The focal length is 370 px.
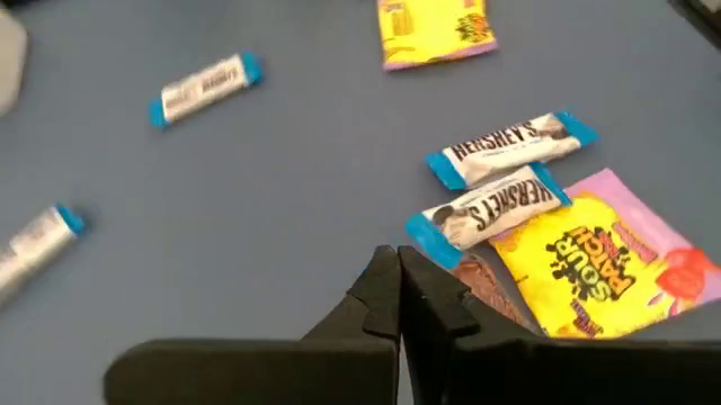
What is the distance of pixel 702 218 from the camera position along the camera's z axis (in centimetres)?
18.4

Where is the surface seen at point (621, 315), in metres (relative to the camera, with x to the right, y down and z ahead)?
(0.121, 0.051, 0.170)

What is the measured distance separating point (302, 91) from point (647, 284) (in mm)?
243

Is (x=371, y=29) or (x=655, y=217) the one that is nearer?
(x=655, y=217)

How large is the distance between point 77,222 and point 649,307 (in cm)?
35.4

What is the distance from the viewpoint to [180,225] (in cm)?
25.0

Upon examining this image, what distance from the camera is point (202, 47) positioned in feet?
1.045

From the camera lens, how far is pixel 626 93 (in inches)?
8.68

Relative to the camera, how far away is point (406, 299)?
86mm

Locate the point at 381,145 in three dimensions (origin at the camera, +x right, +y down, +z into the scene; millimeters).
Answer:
(12, -40, 242)

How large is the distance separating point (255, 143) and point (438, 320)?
230 millimetres

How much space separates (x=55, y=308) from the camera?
0.244 m

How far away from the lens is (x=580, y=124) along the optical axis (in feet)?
0.697

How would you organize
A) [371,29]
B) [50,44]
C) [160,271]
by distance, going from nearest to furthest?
[160,271] → [371,29] → [50,44]

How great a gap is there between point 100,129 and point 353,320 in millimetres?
336

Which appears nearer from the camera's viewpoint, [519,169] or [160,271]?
[519,169]

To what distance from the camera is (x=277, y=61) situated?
0.293 meters

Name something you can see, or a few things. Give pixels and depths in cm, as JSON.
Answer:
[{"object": "yellow packet", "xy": [592, 264], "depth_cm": 18.2}, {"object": "blue bars", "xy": [496, 186], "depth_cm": 20.3}]
